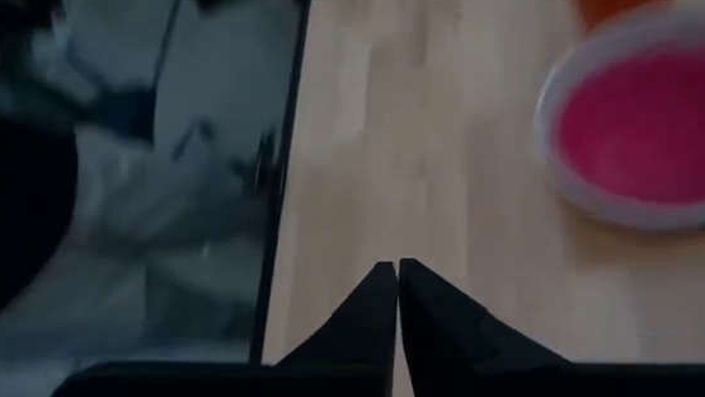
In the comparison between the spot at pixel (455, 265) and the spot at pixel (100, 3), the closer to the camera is the spot at pixel (455, 265).
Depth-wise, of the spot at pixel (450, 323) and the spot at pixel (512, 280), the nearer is the spot at pixel (450, 323).
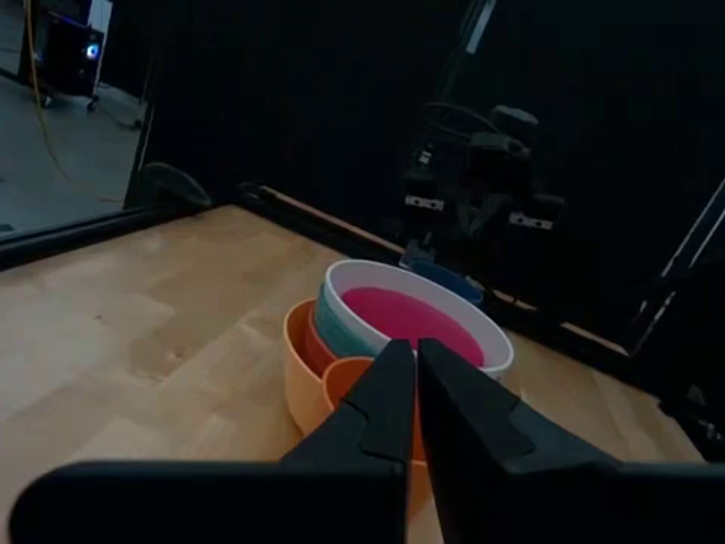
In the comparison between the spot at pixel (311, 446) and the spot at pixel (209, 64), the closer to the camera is the spot at pixel (311, 446).
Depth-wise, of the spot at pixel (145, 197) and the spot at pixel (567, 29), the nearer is the spot at pixel (145, 197).
